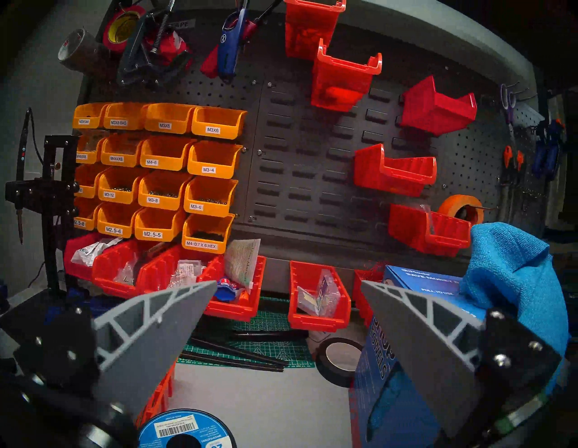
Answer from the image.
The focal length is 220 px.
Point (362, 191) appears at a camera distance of 0.506 m.
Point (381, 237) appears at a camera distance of 0.525 m.
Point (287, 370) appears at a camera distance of 0.378 m.
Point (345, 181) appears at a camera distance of 0.501 m.
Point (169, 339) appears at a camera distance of 0.074 m.
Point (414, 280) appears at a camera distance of 0.257 m.
